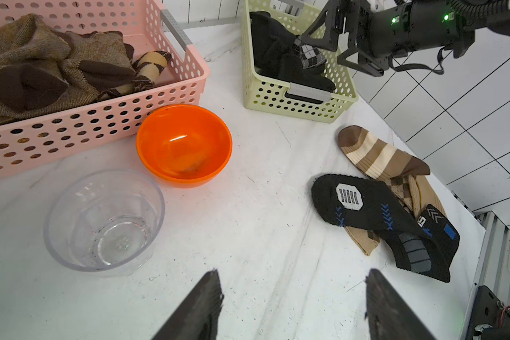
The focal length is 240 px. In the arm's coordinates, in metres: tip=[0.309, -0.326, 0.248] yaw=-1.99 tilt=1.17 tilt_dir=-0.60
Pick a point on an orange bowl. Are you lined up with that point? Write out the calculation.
Orange bowl: pixel (185, 145)
Where the gripper would land if it went straight down: (202, 322)
Offset right in the image ≈ -0.065 m
Offset up in the image ≈ 0.190 m
Image right, in the arm's axes = (cos(yaw), sin(yaw)) = (cos(-1.99), sin(-1.99)) = (-0.407, -0.913)
Image up, in the arm's axes = (-sin(yaw), cos(yaw)) = (0.913, -0.407)
Move = offset right × image right + offset up × image up = -0.065 × (-0.407, -0.913) + 0.190 × (0.913, -0.407) = (0.200, -0.018) m
Goal = tip + move = (0.309, -0.326) + (0.200, -0.018) = (0.509, -0.344) m
Distance to move = √(0.200² + (-0.018)²) = 0.201 m
Lined up (within 0.02 m)? 0.201 ≥ 0.02, so no
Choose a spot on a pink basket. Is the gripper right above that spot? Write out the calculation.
Pink basket: pixel (76, 134)
Where the gripper would land if it went straight down: (202, 322)
Offset right in the image ≈ -0.177 m
Offset up in the image ≈ 0.160 m
Image right, in the arm's axes = (cos(yaw), sin(yaw)) = (cos(-1.99), sin(-1.99)) = (-0.407, -0.913)
Image up, in the arm's axes = (-sin(yaw), cos(yaw)) = (0.913, -0.407)
Move = offset right × image right + offset up × image up = -0.177 × (-0.407, -0.913) + 0.160 × (0.913, -0.407) = (0.218, 0.096) m
Goal = tip + move = (0.309, -0.326) + (0.218, 0.096) = (0.527, -0.230) m
Distance to move = √(0.218² + 0.096²) = 0.238 m
Lined up (within 0.02 m)? 0.238 ≥ 0.02, so no
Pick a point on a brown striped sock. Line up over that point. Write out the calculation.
Brown striped sock: pixel (376, 156)
Where the gripper would land if it went straight down: (202, 322)
Offset right in the image ≈ 0.275 m
Offset up in the image ≈ 0.254 m
Image right, in the arm's axes = (cos(yaw), sin(yaw)) = (cos(-1.99), sin(-1.99)) = (-0.407, -0.913)
Image up, in the arm's axes = (-sin(yaw), cos(yaw)) = (0.913, -0.407)
Move = offset right × image right + offset up × image up = 0.275 × (-0.407, -0.913) + 0.254 × (0.913, -0.407) = (0.120, -0.354) m
Goal = tip + move = (0.309, -0.326) + (0.120, -0.354) = (0.429, -0.680) m
Distance to move = √(0.120² + (-0.354)²) = 0.374 m
Lined up to begin with (within 0.02 m)? 0.374 ≥ 0.02, so no
